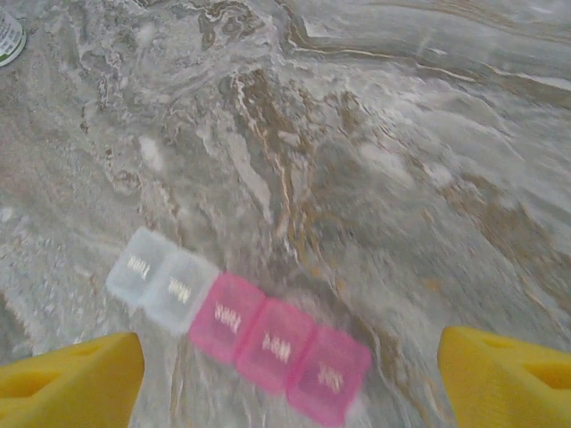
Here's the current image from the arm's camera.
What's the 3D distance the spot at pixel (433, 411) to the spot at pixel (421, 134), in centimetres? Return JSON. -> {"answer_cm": 15.3}
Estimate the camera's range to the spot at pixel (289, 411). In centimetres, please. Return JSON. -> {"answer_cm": 17.8}
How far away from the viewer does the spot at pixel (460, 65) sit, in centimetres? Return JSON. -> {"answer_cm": 22.3}
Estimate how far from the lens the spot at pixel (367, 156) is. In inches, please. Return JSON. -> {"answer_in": 8.4}
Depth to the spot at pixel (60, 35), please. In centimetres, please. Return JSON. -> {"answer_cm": 29.6}
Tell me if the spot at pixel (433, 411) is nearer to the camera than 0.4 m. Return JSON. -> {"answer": true}
